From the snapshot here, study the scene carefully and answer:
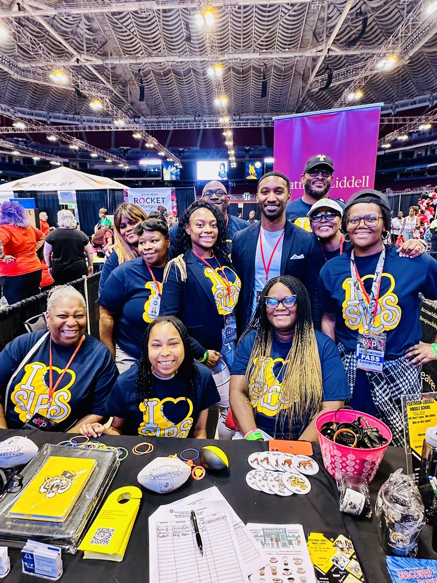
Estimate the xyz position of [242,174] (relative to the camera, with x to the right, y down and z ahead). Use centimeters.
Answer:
(149, -737, 2150)

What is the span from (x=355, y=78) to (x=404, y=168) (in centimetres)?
1215

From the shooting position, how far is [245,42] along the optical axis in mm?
8094

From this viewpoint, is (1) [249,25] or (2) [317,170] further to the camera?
(1) [249,25]

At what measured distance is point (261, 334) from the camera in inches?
65.0

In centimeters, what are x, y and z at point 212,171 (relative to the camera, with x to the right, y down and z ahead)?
(-29, -617, 1755)

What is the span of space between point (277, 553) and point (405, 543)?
0.31m

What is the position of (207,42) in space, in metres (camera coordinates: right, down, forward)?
(-0.24, -5.45, 7.47)

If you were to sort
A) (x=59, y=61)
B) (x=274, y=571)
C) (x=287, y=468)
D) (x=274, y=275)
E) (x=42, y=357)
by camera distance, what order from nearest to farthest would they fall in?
(x=274, y=571)
(x=287, y=468)
(x=42, y=357)
(x=274, y=275)
(x=59, y=61)

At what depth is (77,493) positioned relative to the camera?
0.94 metres

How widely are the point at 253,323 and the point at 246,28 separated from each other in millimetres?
8132

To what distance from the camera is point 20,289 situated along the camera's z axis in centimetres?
404

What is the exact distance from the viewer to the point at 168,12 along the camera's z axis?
6.69m

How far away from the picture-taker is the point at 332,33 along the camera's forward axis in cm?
704

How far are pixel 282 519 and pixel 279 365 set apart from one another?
0.70m

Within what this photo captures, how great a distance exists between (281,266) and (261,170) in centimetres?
1965

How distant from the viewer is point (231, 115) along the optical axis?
631 inches

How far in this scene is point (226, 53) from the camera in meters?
7.80

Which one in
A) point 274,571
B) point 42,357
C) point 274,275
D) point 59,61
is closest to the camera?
point 274,571

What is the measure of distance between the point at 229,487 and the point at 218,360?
98cm

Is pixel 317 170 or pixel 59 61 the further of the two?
pixel 59 61

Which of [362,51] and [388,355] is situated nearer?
[388,355]

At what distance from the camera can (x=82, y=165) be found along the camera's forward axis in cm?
2442
